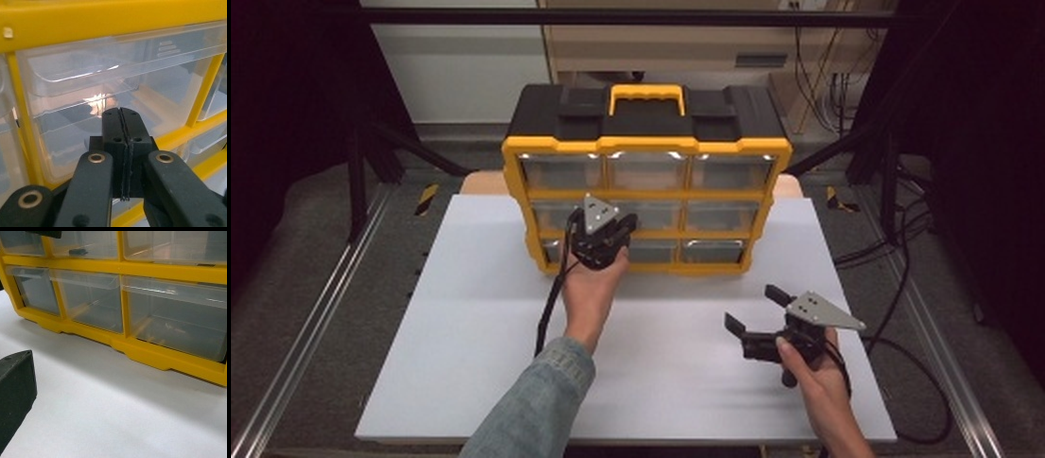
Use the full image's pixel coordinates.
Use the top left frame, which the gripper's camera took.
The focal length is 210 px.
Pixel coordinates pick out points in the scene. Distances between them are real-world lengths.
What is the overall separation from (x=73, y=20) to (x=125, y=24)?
2.1cm

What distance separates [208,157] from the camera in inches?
10.69

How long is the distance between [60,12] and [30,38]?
0.012 m

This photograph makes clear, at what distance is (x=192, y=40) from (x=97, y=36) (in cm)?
5.5

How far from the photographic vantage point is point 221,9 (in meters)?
0.104

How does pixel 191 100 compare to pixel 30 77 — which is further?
pixel 191 100

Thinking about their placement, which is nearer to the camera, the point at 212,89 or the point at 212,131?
the point at 212,89

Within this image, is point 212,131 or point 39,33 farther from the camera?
point 212,131

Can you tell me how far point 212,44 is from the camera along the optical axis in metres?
0.113

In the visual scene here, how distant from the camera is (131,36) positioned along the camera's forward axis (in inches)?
3.23

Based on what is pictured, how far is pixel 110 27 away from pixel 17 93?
4.0 centimetres

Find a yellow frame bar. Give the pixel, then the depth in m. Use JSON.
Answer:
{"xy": [20, 114], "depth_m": 0.073}

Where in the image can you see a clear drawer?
(124,95)

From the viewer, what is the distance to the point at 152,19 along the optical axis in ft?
0.271

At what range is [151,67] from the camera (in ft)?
0.315

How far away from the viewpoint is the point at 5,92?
63 mm

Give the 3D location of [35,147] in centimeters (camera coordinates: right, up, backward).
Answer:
(-3.1, -1.3, -8.0)

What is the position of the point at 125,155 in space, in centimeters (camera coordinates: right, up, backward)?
(0.4, -1.6, -8.1)

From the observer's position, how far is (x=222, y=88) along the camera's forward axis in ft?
0.563
